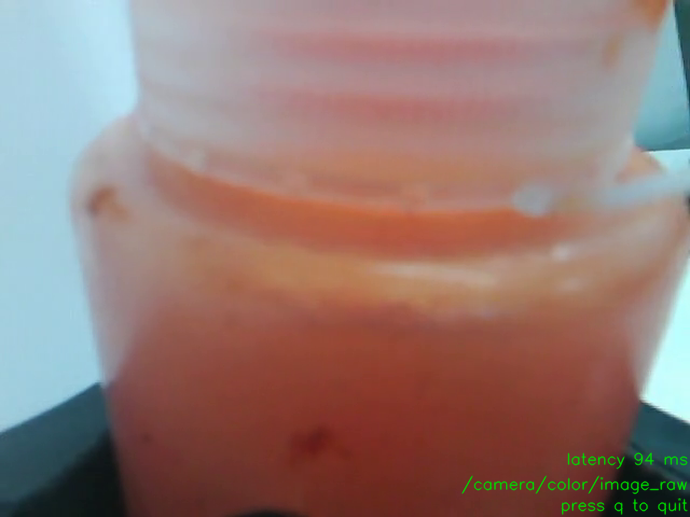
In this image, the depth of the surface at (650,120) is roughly 29.8 inches.
